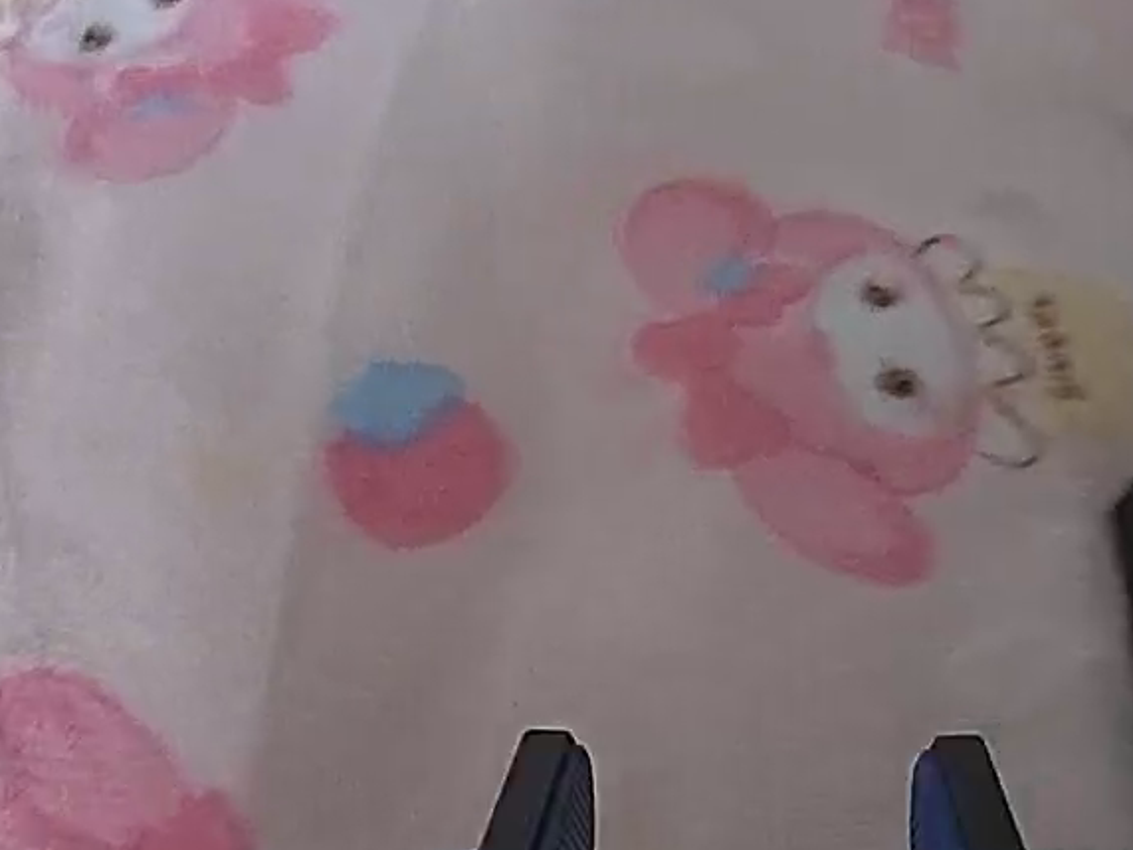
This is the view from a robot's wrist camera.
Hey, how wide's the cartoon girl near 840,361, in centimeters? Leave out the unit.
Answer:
7.6
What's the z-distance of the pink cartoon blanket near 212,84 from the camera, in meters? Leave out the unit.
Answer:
0.212
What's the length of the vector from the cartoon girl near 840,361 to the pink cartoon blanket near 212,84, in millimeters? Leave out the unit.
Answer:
132
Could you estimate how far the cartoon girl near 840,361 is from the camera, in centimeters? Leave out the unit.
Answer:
20.8
